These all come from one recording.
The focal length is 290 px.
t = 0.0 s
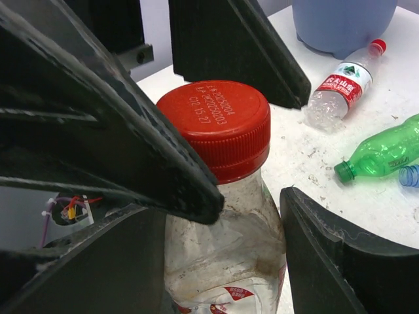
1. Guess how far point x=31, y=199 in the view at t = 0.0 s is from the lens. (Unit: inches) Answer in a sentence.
The camera sees point x=31, y=199 in the view at t = 0.0 s at a depth of 22.1 in.
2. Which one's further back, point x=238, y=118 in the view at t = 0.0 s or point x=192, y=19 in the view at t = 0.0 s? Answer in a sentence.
Between point x=238, y=118 in the view at t = 0.0 s and point x=192, y=19 in the view at t = 0.0 s, the object deeper in the scene is point x=192, y=19 in the view at t = 0.0 s.
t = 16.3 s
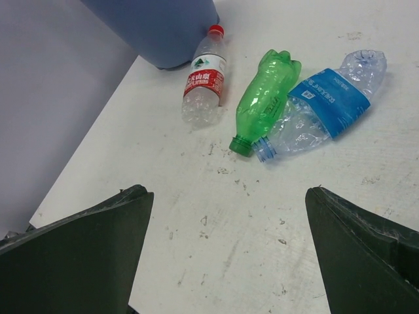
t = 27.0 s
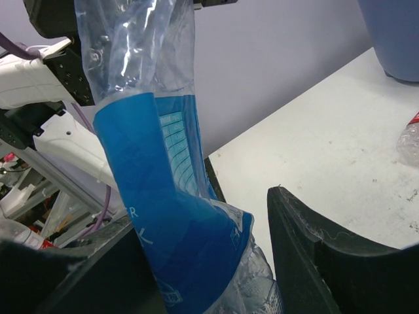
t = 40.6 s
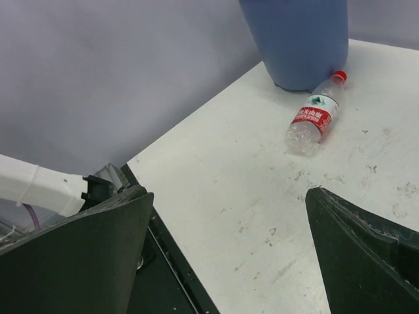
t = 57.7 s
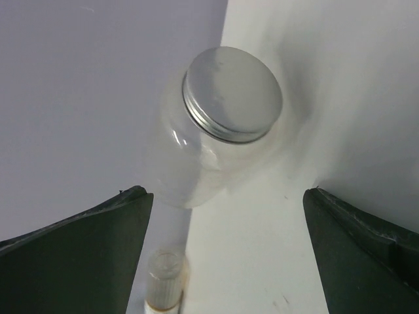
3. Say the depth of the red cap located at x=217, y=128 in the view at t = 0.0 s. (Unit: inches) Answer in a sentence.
The range from the camera to the red cap located at x=217, y=128 in the view at t = 0.0 s is 3.2 in.
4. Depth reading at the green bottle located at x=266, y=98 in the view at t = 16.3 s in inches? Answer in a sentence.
From where the picture was taken, the green bottle located at x=266, y=98 in the view at t = 16.3 s is about 15.4 in away.
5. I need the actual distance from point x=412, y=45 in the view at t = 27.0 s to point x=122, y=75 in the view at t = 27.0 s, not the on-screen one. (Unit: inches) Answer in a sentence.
Going straight from point x=412, y=45 in the view at t = 27.0 s to point x=122, y=75 in the view at t = 27.0 s covers 22.0 in.
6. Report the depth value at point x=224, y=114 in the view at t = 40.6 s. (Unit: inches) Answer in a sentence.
Point x=224, y=114 in the view at t = 40.6 s has a depth from the camera of 30.6 in.
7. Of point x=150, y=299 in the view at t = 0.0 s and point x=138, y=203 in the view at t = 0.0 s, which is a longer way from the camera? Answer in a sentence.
Between point x=150, y=299 in the view at t = 0.0 s and point x=138, y=203 in the view at t = 0.0 s, the object deeper in the scene is point x=150, y=299 in the view at t = 0.0 s.
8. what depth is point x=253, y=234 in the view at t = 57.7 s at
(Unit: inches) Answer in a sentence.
In camera coordinates, point x=253, y=234 in the view at t = 57.7 s has a depth of 8.4 in.
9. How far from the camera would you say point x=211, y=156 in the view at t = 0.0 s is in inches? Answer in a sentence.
Along the camera's viewing axis, point x=211, y=156 in the view at t = 0.0 s is 3.3 in out.
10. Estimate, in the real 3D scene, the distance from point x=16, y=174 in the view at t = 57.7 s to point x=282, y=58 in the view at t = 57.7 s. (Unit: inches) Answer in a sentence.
A straight line from point x=16, y=174 in the view at t = 57.7 s to point x=282, y=58 in the view at t = 57.7 s would be 10.0 in long.
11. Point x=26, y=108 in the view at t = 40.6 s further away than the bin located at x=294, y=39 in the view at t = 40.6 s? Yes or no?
yes
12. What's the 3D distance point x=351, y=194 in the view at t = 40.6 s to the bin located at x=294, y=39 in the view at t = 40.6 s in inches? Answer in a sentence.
The straight-line distance between point x=351, y=194 in the view at t = 40.6 s and the bin located at x=294, y=39 in the view at t = 40.6 s is 13.2 in.
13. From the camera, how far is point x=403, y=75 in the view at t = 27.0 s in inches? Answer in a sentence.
Point x=403, y=75 in the view at t = 27.0 s sits 20.6 in from the camera.
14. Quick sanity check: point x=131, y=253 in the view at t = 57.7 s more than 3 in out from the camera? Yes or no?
yes
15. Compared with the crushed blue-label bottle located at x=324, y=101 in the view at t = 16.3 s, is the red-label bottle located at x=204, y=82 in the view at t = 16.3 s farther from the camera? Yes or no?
yes
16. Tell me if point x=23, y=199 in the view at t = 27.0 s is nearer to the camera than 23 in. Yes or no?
no
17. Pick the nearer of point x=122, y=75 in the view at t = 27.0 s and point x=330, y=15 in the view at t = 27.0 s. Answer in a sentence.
Looking at point x=122, y=75 in the view at t = 27.0 s and point x=330, y=15 in the view at t = 27.0 s, what sits nearer the lens is point x=122, y=75 in the view at t = 27.0 s.
